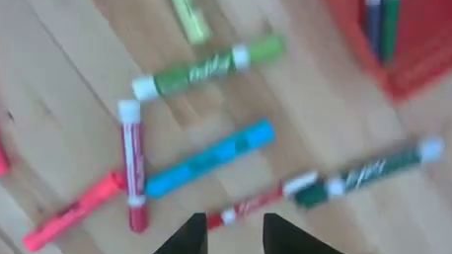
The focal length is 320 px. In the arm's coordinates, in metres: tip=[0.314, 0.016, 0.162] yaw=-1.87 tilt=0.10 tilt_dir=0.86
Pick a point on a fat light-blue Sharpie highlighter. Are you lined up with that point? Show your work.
Fat light-blue Sharpie highlighter: pixel (253, 137)
Where the gripper would land: (234, 126)
Error right in the picture ≈ 0.014 m
Error up in the picture ≈ -0.006 m
Picture right, in the arm's axes = (cos(yaw), sin(yaw)) = (cos(-1.87), sin(-1.87)) = (-0.295, -0.956)
Picture up, in the arm's axes = (-sin(yaw), cos(yaw)) = (0.956, -0.295)
Move = error right × picture right + error up × picture up = 0.014 × (-0.295, -0.956) + (-0.006) × (0.956, -0.295) = (-0.010, -0.012) m
Goal = tip + move = (0.314, 0.016) + (-0.010, -0.012) = (0.304, 0.004) m
Distance to move = √((-0.010)² + (-0.012)²) = 0.016 m
Lined up (within 0.02 m)? 0.016 < 0.02, so yes
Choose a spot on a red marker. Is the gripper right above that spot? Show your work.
Red marker: pixel (106, 190)
Where the gripper would land: (234, 126)
Error right in the picture ≈ -0.113 m
Error up in the picture ≈ -0.056 m
Picture right, in the arm's axes = (cos(yaw), sin(yaw)) = (cos(-1.87), sin(-1.87)) = (-0.295, -0.956)
Picture up, in the arm's axes = (-sin(yaw), cos(yaw)) = (0.956, -0.295)
Move = error right × picture right + error up × picture up = -0.113 × (-0.295, -0.956) + (-0.056) × (0.956, -0.295) = (-0.020, 0.125) m
Goal = tip + move = (0.314, 0.016) + (-0.020, 0.125) = (0.294, 0.141) m
Distance to move = √((-0.020)² + 0.125²) = 0.127 m
Lined up (within 0.02 m)? 0.127 ≥ 0.02, so no
